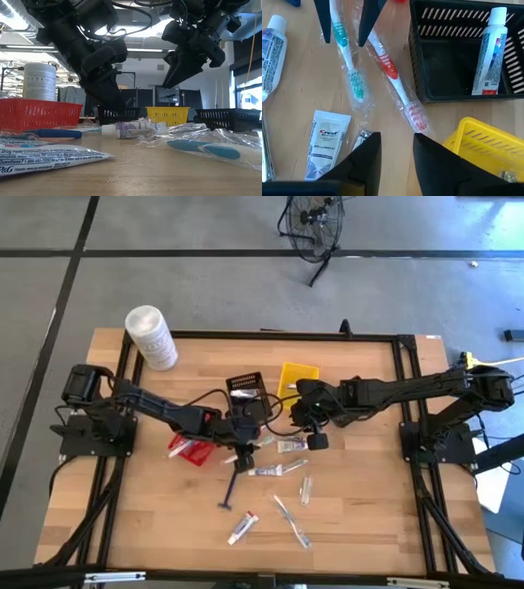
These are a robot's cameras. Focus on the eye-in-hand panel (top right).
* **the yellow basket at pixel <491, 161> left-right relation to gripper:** right
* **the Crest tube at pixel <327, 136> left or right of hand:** left
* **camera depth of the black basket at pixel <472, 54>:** 0.26 m
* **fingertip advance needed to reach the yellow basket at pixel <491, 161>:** 0.09 m
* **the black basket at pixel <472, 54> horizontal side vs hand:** right
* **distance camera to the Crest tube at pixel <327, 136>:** 0.19 m
